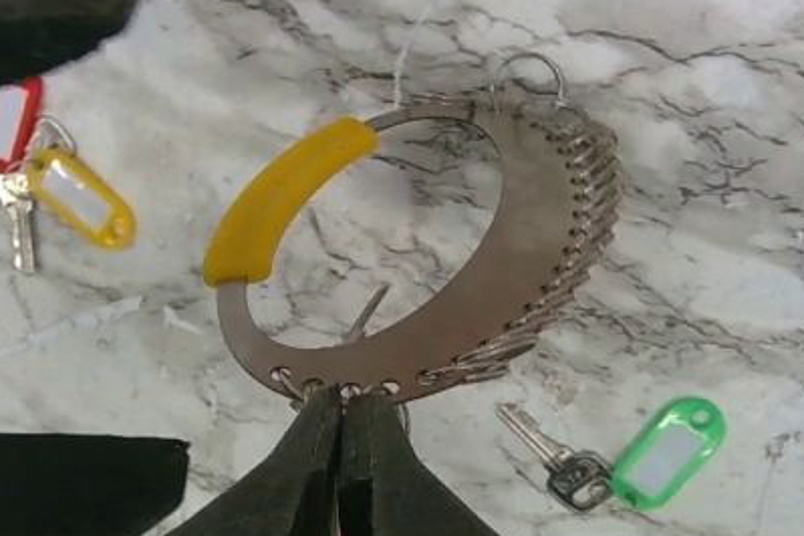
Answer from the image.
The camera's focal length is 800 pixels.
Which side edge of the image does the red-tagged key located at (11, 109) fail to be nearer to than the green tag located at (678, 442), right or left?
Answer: Right.
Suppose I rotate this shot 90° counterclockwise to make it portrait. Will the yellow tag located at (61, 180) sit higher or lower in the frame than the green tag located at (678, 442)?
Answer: Lower.
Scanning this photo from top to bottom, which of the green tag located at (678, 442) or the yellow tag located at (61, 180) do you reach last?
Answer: The green tag.
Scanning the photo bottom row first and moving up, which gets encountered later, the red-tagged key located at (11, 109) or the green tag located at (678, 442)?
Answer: The red-tagged key.
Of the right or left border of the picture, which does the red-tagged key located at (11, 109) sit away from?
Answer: Right.
